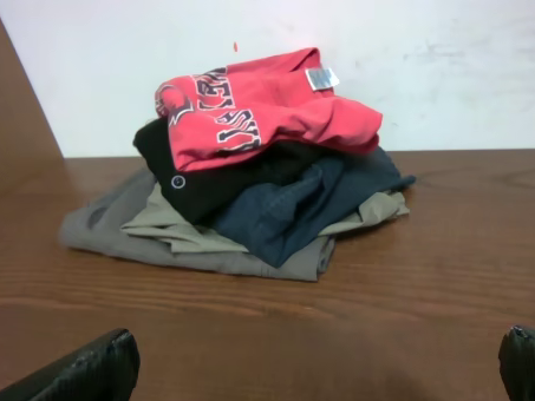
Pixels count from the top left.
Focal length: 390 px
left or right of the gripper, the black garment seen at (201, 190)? left
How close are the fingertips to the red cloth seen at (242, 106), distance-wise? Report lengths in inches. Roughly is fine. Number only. 14
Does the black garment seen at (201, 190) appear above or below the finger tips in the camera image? above
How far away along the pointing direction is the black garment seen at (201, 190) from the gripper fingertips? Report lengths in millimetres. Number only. 257
